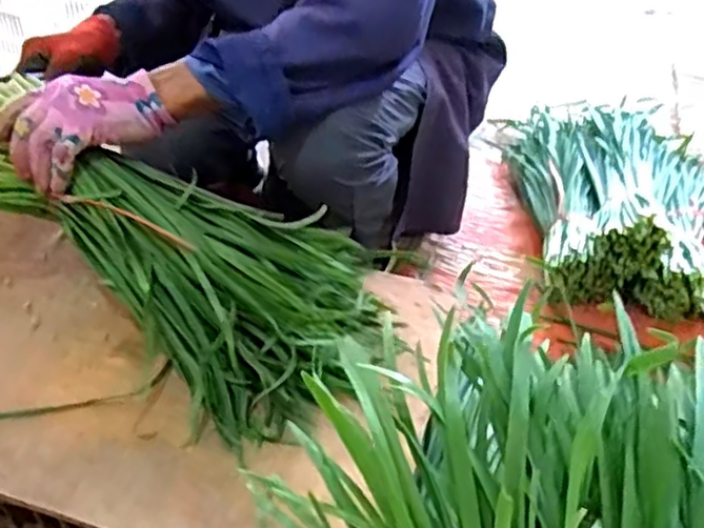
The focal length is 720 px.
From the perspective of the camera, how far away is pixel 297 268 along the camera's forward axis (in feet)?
2.247

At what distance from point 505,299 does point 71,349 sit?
28.25 inches

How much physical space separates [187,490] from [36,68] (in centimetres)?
50.4

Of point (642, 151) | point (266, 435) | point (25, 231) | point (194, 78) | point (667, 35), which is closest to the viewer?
point (266, 435)

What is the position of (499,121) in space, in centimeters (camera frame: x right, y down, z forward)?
(30.3, -29.4, 151.7)

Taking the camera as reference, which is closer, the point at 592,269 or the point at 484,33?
the point at 484,33

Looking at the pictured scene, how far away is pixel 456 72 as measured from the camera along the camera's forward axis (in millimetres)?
936

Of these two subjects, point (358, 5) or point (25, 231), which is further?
point (25, 231)

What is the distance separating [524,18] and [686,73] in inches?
16.56

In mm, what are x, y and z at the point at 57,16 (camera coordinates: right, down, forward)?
(-535, -450, 1284)

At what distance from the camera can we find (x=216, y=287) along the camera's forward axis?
61.7cm

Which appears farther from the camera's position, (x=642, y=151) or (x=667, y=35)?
(x=667, y=35)

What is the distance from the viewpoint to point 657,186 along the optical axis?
116.3 centimetres

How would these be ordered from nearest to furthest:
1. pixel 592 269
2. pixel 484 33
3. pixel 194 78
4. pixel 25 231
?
pixel 194 78 < pixel 25 231 < pixel 484 33 < pixel 592 269

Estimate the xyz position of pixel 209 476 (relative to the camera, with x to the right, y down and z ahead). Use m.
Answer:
(-0.116, 0.174, 0.584)

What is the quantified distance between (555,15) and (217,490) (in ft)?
5.667

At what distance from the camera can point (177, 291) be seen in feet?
2.043

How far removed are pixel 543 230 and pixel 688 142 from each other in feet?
1.508

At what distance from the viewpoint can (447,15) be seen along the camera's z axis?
0.890 m

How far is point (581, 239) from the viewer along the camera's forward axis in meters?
1.094

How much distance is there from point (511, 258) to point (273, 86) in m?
0.666

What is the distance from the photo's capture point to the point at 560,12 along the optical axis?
195.0cm

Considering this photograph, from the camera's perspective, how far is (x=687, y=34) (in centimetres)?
185.3
